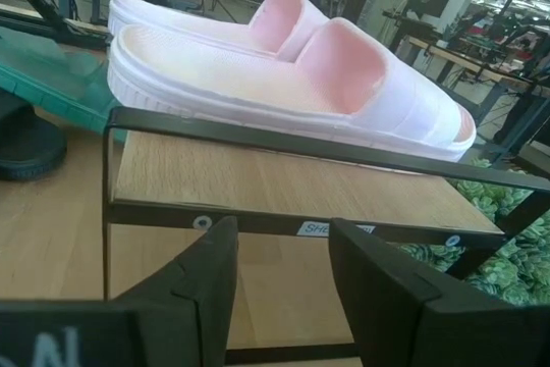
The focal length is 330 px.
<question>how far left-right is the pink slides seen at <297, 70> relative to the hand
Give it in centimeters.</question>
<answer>3 centimeters right</answer>
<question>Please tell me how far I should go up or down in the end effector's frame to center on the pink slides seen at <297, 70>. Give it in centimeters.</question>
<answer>5 centimeters up</answer>
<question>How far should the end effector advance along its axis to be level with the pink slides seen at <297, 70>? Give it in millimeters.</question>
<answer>approx. 147 millimeters</answer>
